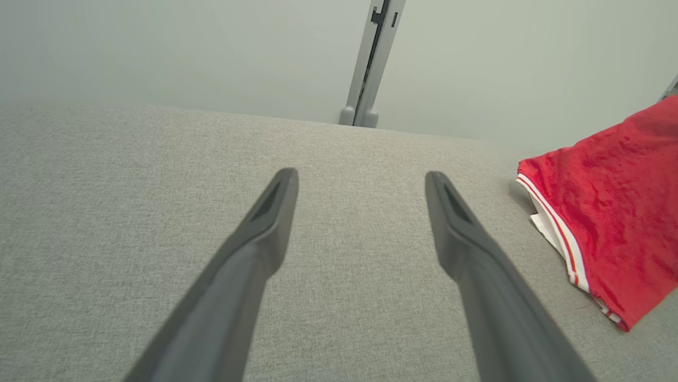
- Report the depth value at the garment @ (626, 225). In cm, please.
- Close to 33.7 cm.
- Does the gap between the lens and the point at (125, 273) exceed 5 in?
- Yes.
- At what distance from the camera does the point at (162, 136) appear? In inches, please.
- About 14.5 in.
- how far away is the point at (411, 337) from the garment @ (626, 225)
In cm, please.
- approx 29.0 cm
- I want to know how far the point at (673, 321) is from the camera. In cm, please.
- I'd say 32.4 cm.
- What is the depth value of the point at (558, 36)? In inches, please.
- Close to 31.9 in.
